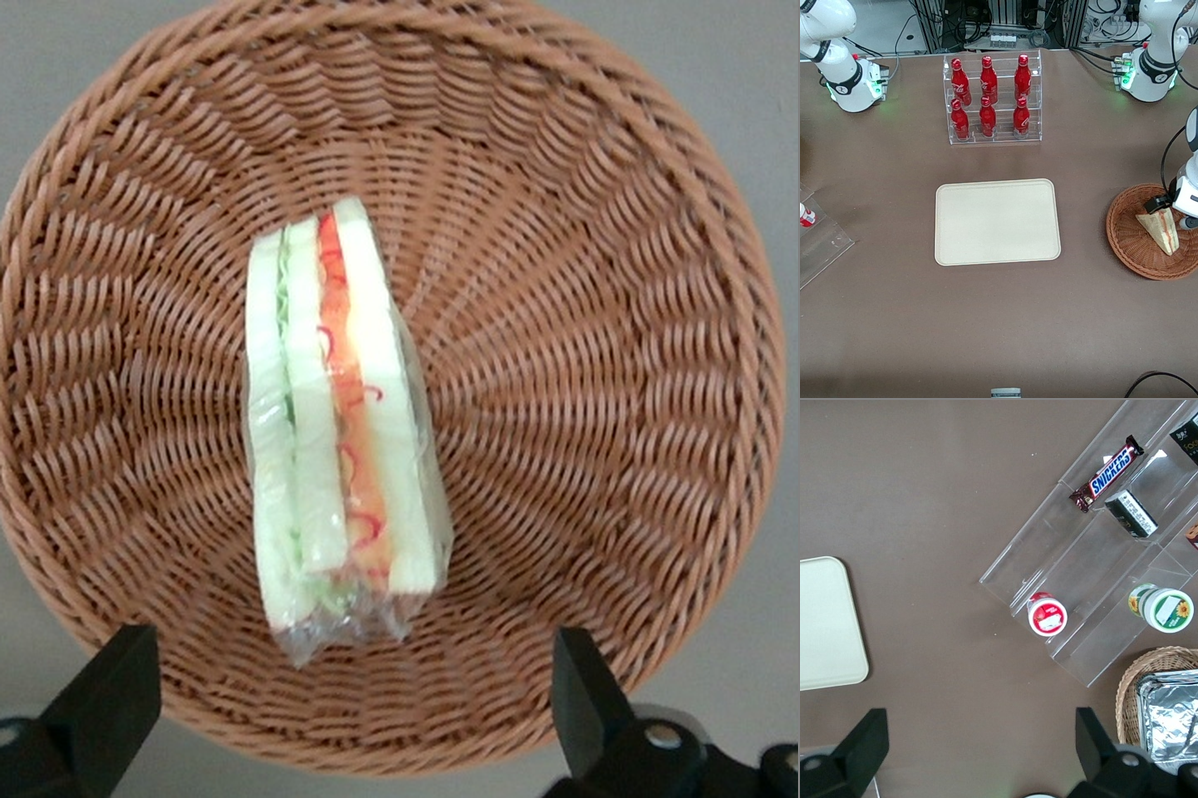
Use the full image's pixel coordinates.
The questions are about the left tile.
Operator: Teleop check — nudging the hand 30 cm forward, would it still be short of the basket at (597,346)?
Robot: no
Operator: Gripper needs to go left or right to reach the basket at (597,346)?
Robot: For the basket at (597,346), it's right.
Operator: Measured only along the gripper's pointing direction, how far away from the fingertips is the sandwich at (343,441), in centimetres?
Robot: 3.8 cm from the fingertips.
Operator: Need to align with the sandwich at (343,441): what's my horizontal and vertical correction, in centimetres?
Robot: Translate 0.7 cm left and 4.2 cm up.
Operator: which way in the cam pic up or down so the jaws face the basket at (597,346)
Robot: It has to go up to point at the basket at (597,346).
